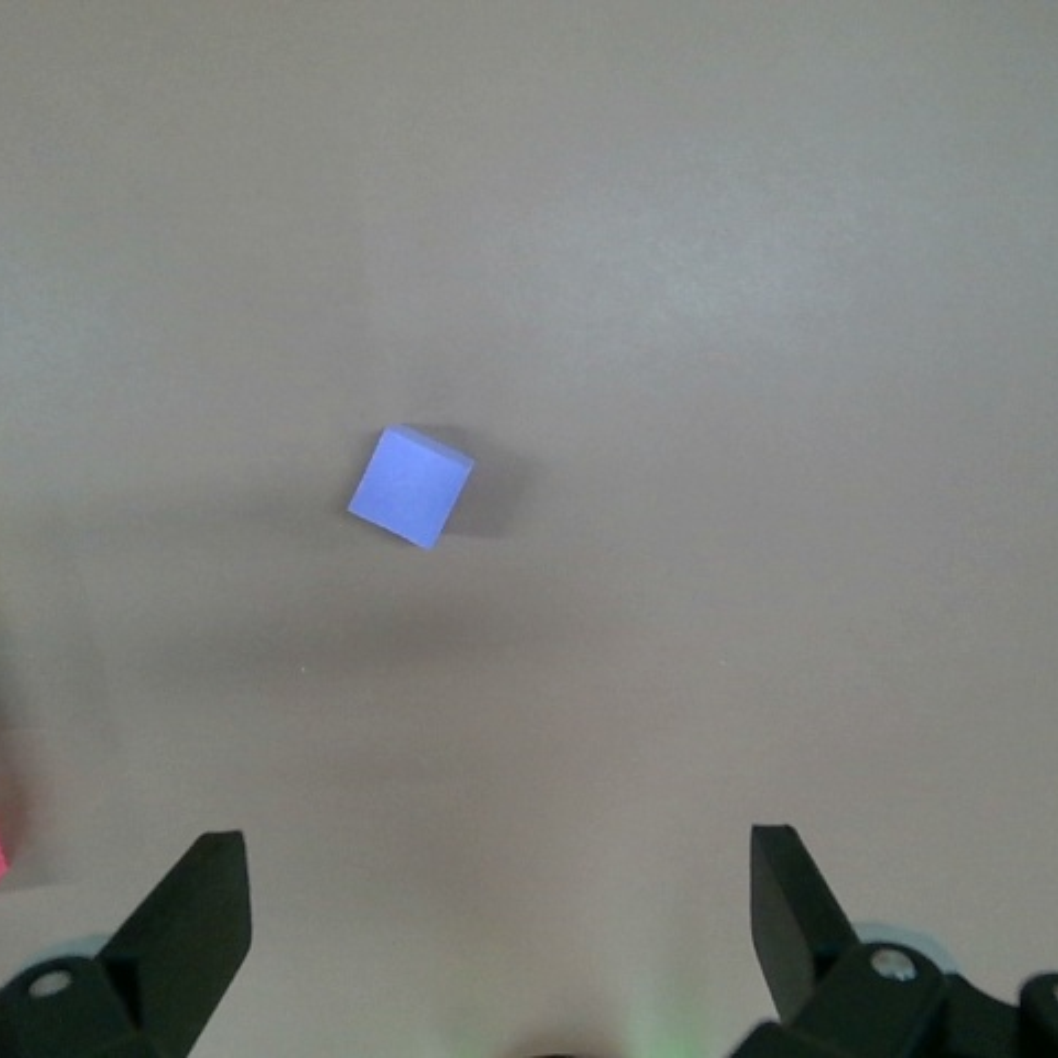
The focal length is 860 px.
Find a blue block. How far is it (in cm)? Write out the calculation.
Location: (415, 474)
Opposite edges: (389, 529), (432, 440)
Size in the image = √((432 - 389)² + (529 - 440)²) = 99 px
True size ≈ 6.4 cm
Depth = focal length · true size / size in the image = 860 · 6.4 / 99 = 55.6 cm
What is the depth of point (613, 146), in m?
0.56
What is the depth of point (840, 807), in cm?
65.9
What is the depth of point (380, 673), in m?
0.63
